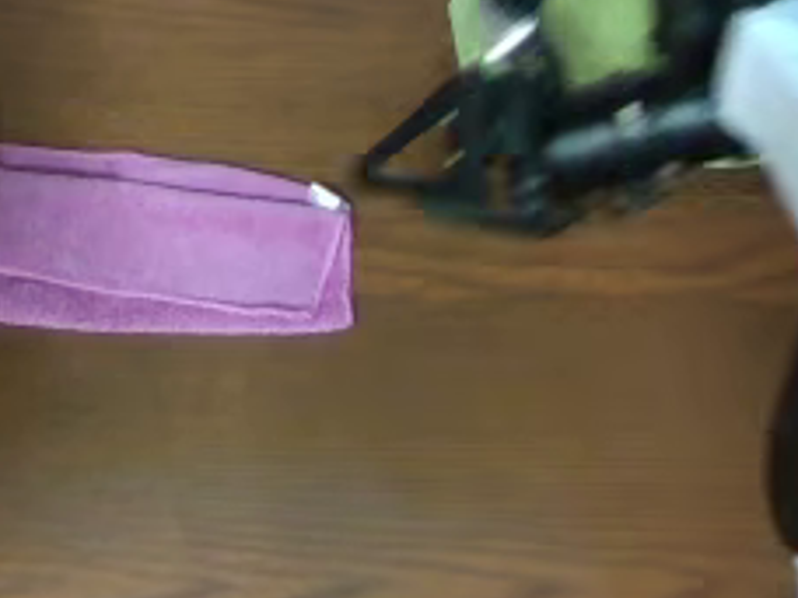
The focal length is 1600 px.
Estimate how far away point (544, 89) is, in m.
0.820
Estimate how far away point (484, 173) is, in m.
0.793
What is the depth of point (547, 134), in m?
0.808
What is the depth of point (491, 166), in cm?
80.2
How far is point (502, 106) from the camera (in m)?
0.816
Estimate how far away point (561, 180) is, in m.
0.820
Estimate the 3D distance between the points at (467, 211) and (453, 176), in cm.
11.4
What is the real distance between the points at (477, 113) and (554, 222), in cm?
10.5
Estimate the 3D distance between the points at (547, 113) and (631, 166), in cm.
5.0
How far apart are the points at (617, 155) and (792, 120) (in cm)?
15.0
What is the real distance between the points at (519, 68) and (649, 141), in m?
0.075
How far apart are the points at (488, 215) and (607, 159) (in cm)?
10.7
